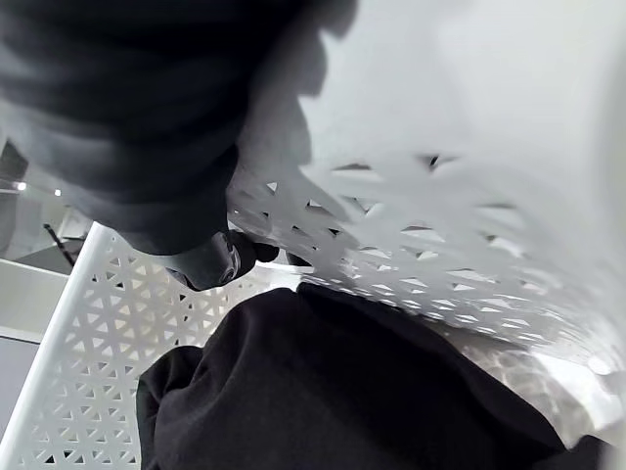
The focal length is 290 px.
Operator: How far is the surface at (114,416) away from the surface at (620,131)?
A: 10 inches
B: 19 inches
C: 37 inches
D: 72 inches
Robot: A
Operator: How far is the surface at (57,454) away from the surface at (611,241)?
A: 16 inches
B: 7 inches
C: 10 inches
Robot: C
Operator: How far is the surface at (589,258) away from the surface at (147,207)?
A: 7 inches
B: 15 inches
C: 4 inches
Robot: C
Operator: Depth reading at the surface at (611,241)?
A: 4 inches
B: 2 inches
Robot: B
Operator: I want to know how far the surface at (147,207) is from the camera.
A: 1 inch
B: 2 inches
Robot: B
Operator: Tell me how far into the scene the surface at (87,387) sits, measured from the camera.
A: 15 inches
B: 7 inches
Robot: B
